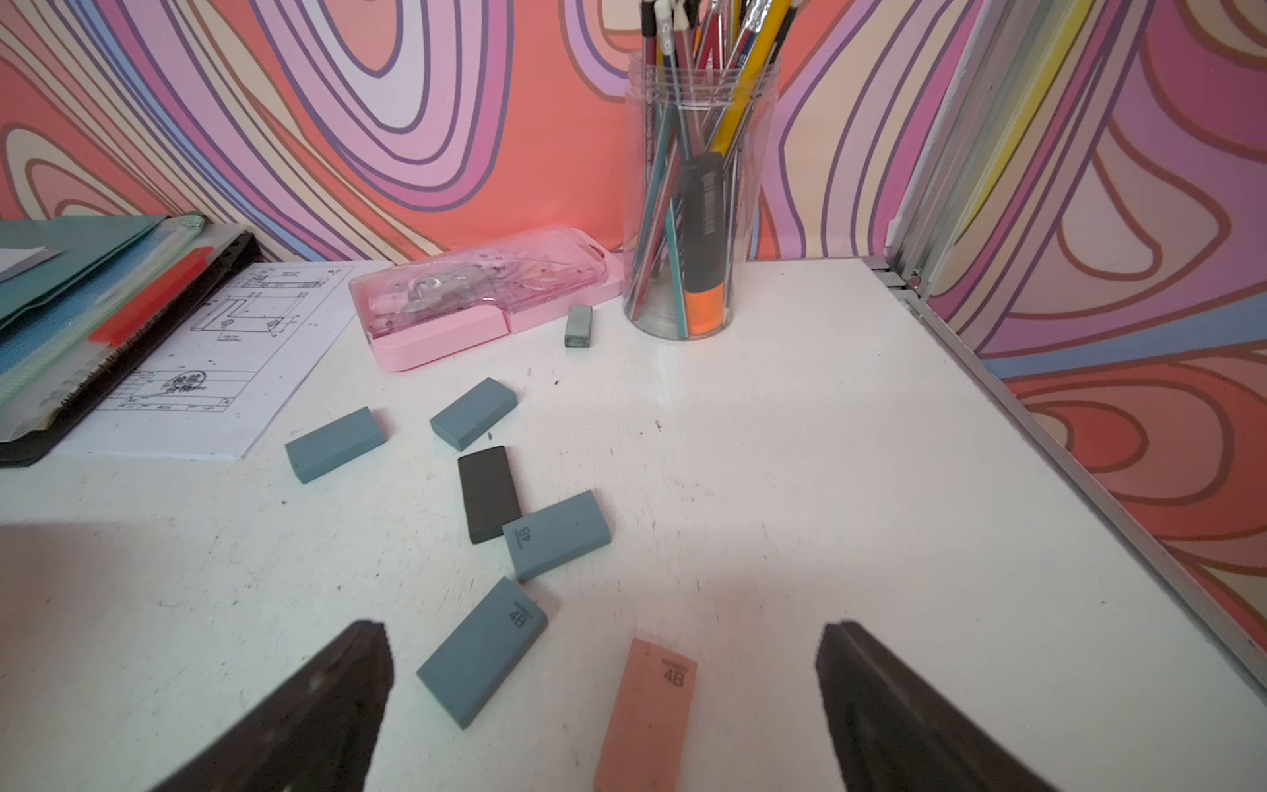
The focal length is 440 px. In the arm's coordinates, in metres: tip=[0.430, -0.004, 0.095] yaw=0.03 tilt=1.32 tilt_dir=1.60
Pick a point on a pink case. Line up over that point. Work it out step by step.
Pink case: at (552, 245)
Where the gripper would land: (611, 756)
Offset right in the picture ≈ -0.056 m
Offset up in the picture ≈ 0.330 m
Picture right, in the arm's axes = (cos(yaw), sin(yaw)) = (cos(0.03), sin(0.03)) = (1.000, 0.030)
Picture up, in the arm's axes = (-sin(yaw), cos(yaw)) = (-0.030, 1.000)
Move = offset right × picture right + offset up × picture up = -0.056 × (1.000, 0.030) + 0.330 × (-0.030, 1.000) = (-0.066, 0.328) m
Goal = tip + move = (0.430, -0.004) + (-0.066, 0.328) = (0.364, 0.324) m
Length of the move = √((-0.066)² + 0.328²) = 0.335 m
Lined up before moving (within 0.02 m)? 0.335 ≥ 0.02, so no
